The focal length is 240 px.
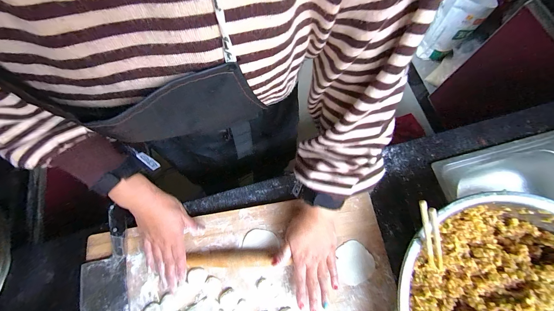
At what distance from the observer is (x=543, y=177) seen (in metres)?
0.58

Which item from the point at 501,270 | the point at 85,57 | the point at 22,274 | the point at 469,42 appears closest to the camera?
the point at 85,57

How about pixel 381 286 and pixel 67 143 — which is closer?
pixel 67 143

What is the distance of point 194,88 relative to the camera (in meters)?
0.18

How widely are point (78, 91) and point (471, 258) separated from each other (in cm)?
57.2

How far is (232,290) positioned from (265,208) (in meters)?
0.15

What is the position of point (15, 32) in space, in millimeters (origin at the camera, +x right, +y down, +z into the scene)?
(-151, -71, 137)

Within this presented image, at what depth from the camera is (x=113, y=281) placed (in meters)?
0.42

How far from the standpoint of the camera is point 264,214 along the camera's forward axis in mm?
466

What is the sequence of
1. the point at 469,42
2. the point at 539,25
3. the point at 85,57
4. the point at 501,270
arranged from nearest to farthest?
the point at 85,57, the point at 501,270, the point at 539,25, the point at 469,42

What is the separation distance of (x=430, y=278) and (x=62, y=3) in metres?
0.52

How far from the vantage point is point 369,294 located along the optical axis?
0.42 metres

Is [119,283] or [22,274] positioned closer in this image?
[119,283]

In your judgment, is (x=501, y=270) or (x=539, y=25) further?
(x=539, y=25)

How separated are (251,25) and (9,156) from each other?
0.35 metres

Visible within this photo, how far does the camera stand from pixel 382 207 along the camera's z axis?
0.49 metres

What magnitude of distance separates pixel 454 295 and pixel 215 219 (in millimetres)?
425

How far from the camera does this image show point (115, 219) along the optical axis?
1.448ft

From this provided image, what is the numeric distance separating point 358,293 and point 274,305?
0.490 ft

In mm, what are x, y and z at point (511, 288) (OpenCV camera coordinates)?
(374, 213, 379)

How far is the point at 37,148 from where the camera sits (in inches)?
11.39

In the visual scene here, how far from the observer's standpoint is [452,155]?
1.691ft

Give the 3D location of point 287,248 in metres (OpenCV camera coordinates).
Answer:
(0.017, 0.159, 0.402)
